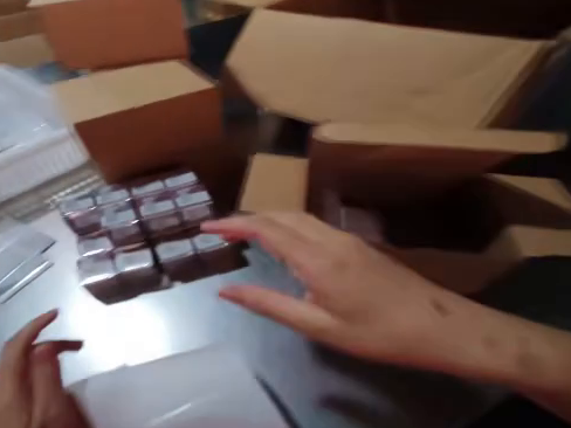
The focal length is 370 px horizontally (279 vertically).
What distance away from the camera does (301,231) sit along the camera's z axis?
0.751 feet

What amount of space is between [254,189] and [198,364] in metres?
0.206

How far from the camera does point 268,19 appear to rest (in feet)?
1.595

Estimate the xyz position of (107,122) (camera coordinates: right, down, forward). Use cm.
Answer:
(-17.8, -12.0, 33.4)

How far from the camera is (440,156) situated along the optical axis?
38.8 cm

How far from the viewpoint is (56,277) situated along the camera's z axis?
0.423 metres

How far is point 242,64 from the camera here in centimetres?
50.1

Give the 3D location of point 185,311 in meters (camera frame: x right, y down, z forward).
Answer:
(-0.108, 0.135, 0.411)

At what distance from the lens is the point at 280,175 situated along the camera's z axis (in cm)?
40.8

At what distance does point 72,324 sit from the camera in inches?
15.11

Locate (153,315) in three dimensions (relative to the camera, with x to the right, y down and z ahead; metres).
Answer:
(-0.141, 0.143, 0.404)

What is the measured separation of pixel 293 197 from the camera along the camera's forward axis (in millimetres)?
393

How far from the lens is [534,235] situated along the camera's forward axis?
0.379 meters
